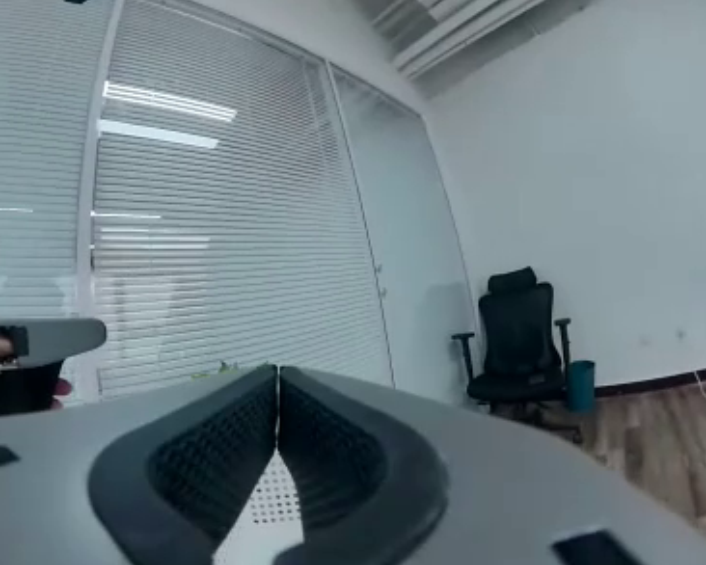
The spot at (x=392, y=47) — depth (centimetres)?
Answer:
215.4 centimetres.
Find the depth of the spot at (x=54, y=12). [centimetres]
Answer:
37.0 centimetres.
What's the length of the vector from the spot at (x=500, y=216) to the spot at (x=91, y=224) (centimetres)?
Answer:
242.4 centimetres.
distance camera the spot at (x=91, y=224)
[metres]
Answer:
0.520 metres.
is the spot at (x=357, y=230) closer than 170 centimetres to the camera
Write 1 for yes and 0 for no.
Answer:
1
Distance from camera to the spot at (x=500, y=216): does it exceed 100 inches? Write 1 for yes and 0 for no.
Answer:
0
